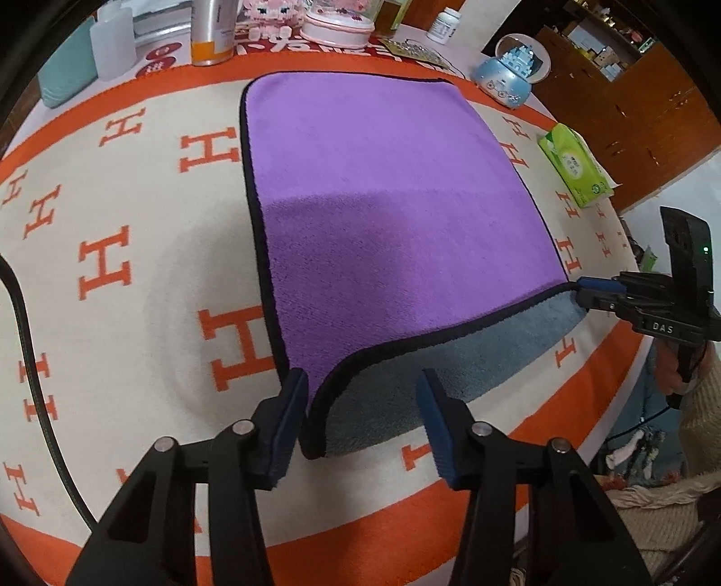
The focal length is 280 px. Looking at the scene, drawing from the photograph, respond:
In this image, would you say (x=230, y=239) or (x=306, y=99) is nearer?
(x=230, y=239)

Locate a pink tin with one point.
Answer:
[338, 27]

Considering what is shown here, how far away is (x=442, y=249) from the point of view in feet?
0.618

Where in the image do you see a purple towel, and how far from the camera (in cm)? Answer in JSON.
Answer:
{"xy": [387, 189], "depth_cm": 18.9}

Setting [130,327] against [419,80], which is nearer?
[130,327]

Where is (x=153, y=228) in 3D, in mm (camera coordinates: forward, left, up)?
(136, 130, 49)

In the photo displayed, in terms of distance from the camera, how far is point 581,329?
23.4 cm

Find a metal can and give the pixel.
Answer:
(212, 31)

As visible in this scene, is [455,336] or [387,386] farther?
[455,336]

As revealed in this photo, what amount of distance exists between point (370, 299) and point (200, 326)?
0.098 metres

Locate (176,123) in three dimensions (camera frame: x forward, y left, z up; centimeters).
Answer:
(15.8, 15.3, 15.3)

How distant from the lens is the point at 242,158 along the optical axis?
0.166 metres

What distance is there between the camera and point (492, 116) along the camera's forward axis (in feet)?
1.010

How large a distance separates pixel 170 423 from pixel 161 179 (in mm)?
160

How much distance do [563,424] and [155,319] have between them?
33.3cm

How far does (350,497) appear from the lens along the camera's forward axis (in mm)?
130

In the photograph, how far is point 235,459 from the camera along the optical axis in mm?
60

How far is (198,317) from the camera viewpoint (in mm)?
134

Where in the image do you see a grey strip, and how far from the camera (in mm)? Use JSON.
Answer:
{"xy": [450, 373], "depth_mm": 151}

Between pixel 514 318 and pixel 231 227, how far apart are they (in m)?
0.201

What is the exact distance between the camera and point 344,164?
183 millimetres
